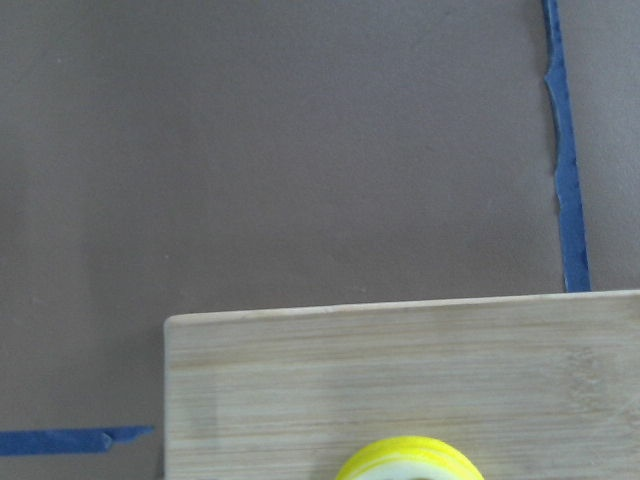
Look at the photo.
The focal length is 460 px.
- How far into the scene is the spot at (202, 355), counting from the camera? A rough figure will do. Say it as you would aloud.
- Eighteen centimetres
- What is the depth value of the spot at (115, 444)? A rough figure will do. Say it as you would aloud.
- Nineteen centimetres
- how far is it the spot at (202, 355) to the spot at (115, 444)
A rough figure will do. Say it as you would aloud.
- Six centimetres
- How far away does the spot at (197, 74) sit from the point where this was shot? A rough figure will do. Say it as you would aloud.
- Twenty-one centimetres
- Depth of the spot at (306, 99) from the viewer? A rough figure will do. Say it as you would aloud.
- Twenty-one centimetres
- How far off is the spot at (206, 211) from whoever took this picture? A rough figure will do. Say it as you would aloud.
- Twenty centimetres
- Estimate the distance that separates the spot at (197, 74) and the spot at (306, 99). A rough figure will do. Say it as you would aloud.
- Five centimetres
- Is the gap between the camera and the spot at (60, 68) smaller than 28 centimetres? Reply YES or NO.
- YES
